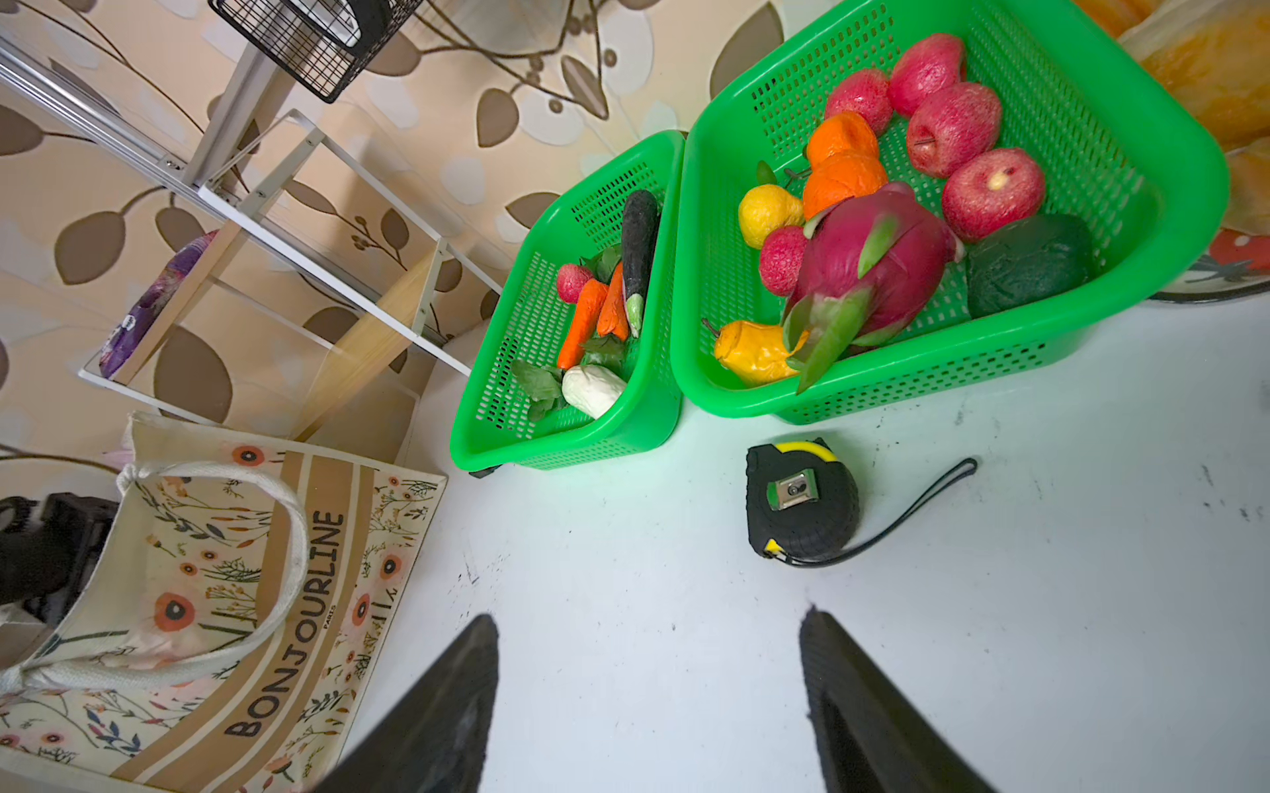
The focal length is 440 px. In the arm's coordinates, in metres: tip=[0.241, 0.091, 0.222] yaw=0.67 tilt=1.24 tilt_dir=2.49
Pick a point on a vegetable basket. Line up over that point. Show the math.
Vegetable basket: at (1131, 160)
Spot straight below the gripper: (885, 718)
Offset right in the image ≈ 0.190 m
Offset up in the image ≈ 0.183 m
Image right, in the arm's axes = (cos(yaw), sin(yaw)) = (cos(0.67), sin(0.67)) = (0.784, 0.621)
Image up, in the arm's axes = (-sin(yaw), cos(yaw)) = (-0.621, 0.784)
Move = offset right × image right + offset up × image up = 0.190 × (0.784, 0.621) + 0.183 × (-0.621, 0.784) = (0.035, 0.261) m
New position = tip + move = (0.241, 0.091) + (0.035, 0.261) = (0.276, 0.352) m
Length of the move = √(0.035² + 0.261²) = 0.263 m
Lined up to begin with (within 0.02 m)? 0.263 ≥ 0.02, so no
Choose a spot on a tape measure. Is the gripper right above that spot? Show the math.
Tape measure: at (800, 486)
Spot straight below the gripper: (885, 718)
Offset right in the image ≈ -0.006 m
Offset up in the image ≈ 0.112 m
Image right, in the arm's axes = (cos(yaw), sin(yaw)) = (cos(0.67), sin(0.67)) = (0.784, 0.621)
Image up, in the arm's axes = (-sin(yaw), cos(yaw)) = (-0.621, 0.784)
Move = offset right × image right + offset up × image up = -0.006 × (0.784, 0.621) + 0.112 × (-0.621, 0.784) = (-0.074, 0.084) m
New position = tip + move = (0.241, 0.091) + (-0.074, 0.084) = (0.167, 0.175) m
Length of the move = √((-0.074)² + 0.084²) = 0.112 m
Lined up (within 0.02 m)? 0.112 ≥ 0.02, so no
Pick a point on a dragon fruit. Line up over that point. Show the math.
Dragon fruit: at (880, 249)
Spot straight below the gripper: (885, 718)
Offset right in the image ≈ 0.083 m
Offset up in the image ≈ 0.184 m
Image right, in the arm's axes = (cos(yaw), sin(yaw)) = (cos(0.67), sin(0.67)) = (0.784, 0.621)
Image up, in the arm's axes = (-sin(yaw), cos(yaw)) = (-0.621, 0.784)
Move = offset right × image right + offset up × image up = 0.083 × (0.784, 0.621) + 0.184 × (-0.621, 0.784) = (-0.049, 0.196) m
New position = tip + move = (0.241, 0.091) + (-0.049, 0.196) = (0.192, 0.287) m
Length of the move = √((-0.049)² + 0.196²) = 0.202 m
Lined up to begin with (within 0.02 m)? 0.202 ≥ 0.02, so no
